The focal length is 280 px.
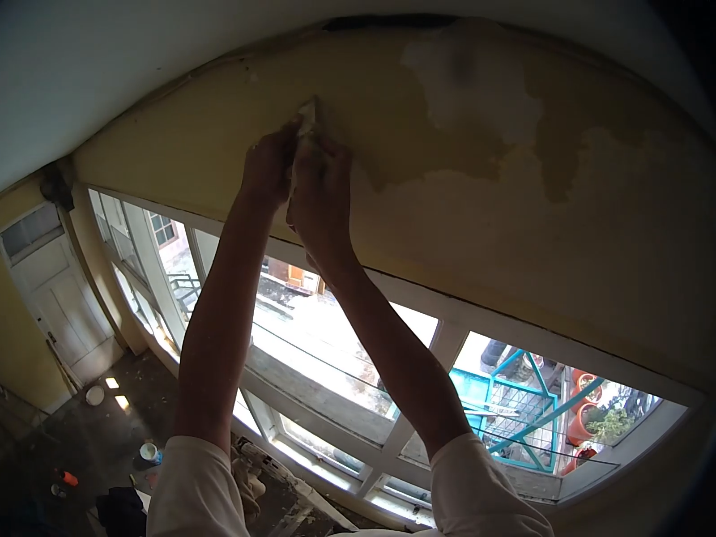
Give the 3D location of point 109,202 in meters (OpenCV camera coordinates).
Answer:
(-1.700, -0.475, 1.283)

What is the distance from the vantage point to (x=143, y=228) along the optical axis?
1060mm

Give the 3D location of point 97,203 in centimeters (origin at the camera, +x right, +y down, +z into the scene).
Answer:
(-218.9, -58.2, 149.2)

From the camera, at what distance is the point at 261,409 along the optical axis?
1.205 meters

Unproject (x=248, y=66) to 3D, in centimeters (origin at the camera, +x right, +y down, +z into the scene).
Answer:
(-14.5, -29.1, 29.0)

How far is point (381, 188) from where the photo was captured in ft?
1.020

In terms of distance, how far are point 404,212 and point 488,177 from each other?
108 mm

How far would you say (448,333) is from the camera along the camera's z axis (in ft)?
1.303

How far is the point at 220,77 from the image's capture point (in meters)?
0.313

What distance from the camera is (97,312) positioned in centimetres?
201.9

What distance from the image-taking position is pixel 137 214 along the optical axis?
3.265 feet

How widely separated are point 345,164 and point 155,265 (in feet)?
4.682

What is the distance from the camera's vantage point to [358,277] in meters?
0.230

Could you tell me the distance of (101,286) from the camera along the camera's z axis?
1.966 meters

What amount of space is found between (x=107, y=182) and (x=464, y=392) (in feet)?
7.725
